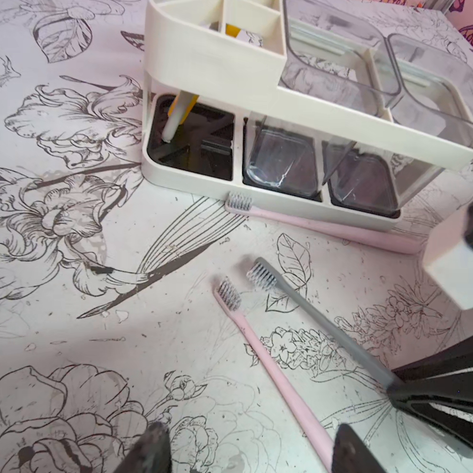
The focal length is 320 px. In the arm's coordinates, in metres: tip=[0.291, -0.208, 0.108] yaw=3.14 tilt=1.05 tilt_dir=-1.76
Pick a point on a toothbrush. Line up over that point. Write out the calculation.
Toothbrush: pixel (225, 291)
Spot straight below the gripper: (198, 454)
Offset right in the image ≈ 0.008 m
Offset up in the image ≈ 0.085 m
Image right, in the arm's axes = (cos(yaw), sin(yaw)) = (cos(3.14), sin(3.14)) = (-1.000, 0.002)
Image up, in the arm's axes = (-sin(yaw), cos(yaw)) = (-0.002, -1.000)
Move = offset right × image right + offset up × image up = 0.008 × (-1.000, 0.002) + 0.085 × (-0.002, -1.000) = (-0.008, -0.085) m
Target = tip + move = (0.291, -0.208) + (-0.008, -0.085) = (0.283, -0.293) m
Distance to move = √((-0.008)² + (-0.085)²) = 0.085 m
Already lined up (within 0.02 m)? 0.085 ≥ 0.02, so no
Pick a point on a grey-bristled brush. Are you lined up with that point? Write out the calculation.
Grey-bristled brush: pixel (263, 275)
Spot straight below the gripper: (198, 454)
Offset right in the image ≈ 0.037 m
Offset up in the image ≈ 0.106 m
Image right, in the arm's axes = (cos(yaw), sin(yaw)) = (cos(3.14), sin(3.14)) = (-1.000, 0.002)
Image up, in the arm's axes = (-sin(yaw), cos(yaw)) = (-0.002, -1.000)
Move = offset right × image right + offset up × image up = 0.037 × (-1.000, 0.002) + 0.106 × (-0.002, -1.000) = (-0.037, -0.106) m
Target = tip + move = (0.291, -0.208) + (-0.037, -0.106) = (0.254, -0.314) m
Distance to move = √((-0.037)² + (-0.106)²) = 0.112 m
Lined up (within 0.02 m)? 0.112 ≥ 0.02, so no
